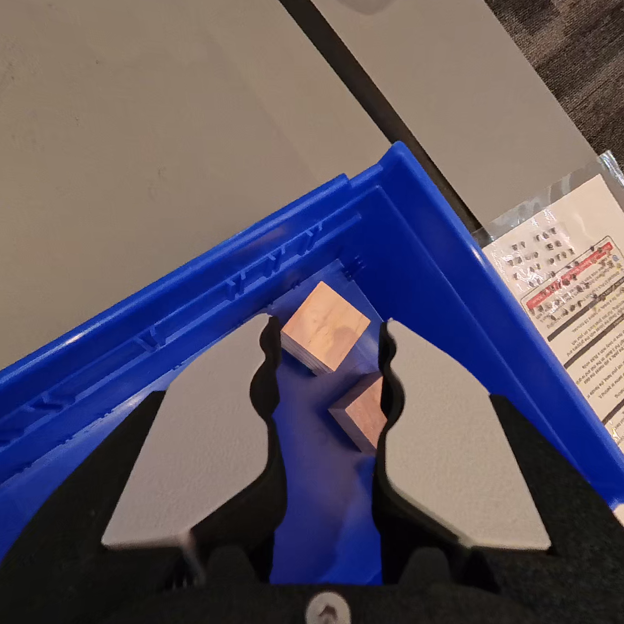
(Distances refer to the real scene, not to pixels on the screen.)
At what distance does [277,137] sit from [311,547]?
0.920ft

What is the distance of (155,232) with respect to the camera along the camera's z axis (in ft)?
0.837

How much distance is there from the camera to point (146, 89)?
0.910 feet

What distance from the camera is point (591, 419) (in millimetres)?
174

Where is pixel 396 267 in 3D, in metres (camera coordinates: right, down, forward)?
(0.051, -0.025, 0.230)

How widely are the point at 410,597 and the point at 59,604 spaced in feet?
0.158

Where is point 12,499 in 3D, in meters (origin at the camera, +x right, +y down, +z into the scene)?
(-0.159, 0.101, 0.201)

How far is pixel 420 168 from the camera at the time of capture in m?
0.185

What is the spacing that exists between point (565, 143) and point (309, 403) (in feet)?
1.099

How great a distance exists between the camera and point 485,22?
367 mm

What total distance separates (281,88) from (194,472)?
0.300m

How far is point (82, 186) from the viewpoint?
25.3cm

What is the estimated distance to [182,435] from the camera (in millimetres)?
79

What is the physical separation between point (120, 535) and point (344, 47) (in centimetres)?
36.2

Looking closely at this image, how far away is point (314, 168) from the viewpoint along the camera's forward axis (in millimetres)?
292

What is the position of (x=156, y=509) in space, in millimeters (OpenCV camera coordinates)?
(-26, 34, 63)

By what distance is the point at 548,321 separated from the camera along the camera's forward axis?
30.5 centimetres
